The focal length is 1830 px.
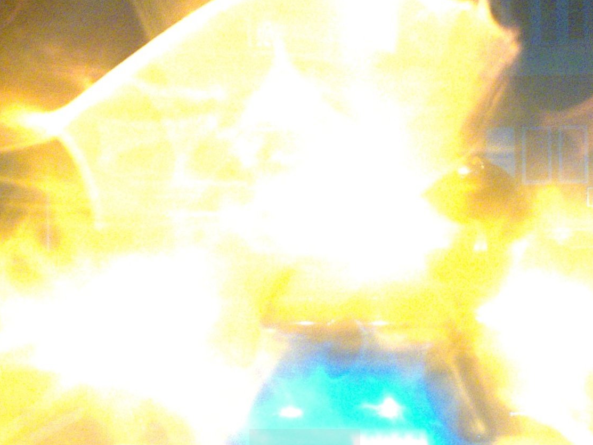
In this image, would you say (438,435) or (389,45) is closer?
(438,435)

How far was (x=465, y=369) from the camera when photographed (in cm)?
572

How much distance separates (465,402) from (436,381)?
0.11 metres

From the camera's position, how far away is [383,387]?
571 centimetres

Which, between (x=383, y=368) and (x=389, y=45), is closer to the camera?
(x=383, y=368)

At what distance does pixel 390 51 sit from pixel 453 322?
45.2 m

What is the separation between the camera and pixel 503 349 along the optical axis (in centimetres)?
578

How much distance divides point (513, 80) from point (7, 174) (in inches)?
567

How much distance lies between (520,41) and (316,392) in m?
44.7

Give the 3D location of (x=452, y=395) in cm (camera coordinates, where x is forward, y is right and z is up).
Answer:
(570, 49, -54)

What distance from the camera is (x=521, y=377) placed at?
5.73 m

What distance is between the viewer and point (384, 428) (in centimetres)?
571

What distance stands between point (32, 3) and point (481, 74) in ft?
88.4

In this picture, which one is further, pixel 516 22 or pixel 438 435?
pixel 516 22

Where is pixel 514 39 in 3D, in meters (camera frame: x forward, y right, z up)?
(49.79, 5.98, 4.97)

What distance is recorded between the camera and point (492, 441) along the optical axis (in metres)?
5.69

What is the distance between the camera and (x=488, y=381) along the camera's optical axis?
18.5 ft

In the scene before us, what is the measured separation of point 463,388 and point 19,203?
1827 inches

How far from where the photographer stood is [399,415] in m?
5.65

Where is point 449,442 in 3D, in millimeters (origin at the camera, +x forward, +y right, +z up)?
(5678, 478, -680)

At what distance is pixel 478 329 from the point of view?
5.75m
